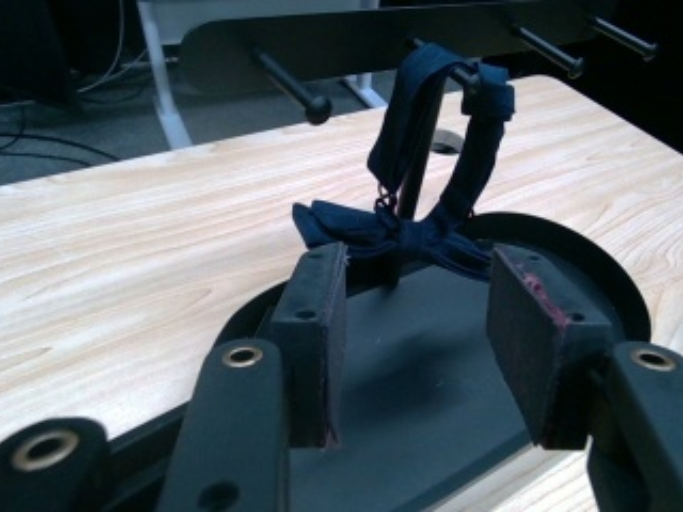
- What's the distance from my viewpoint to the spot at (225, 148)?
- 0.445 m
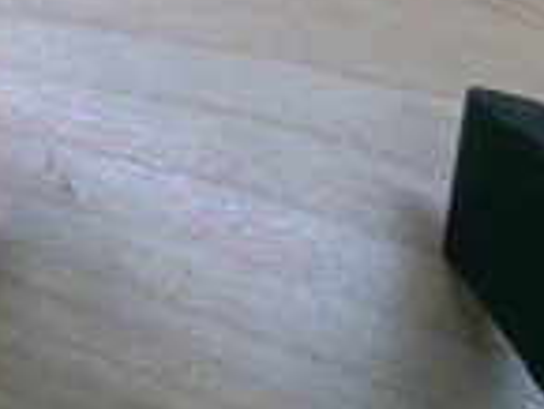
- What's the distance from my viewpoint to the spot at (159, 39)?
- 0.119 m
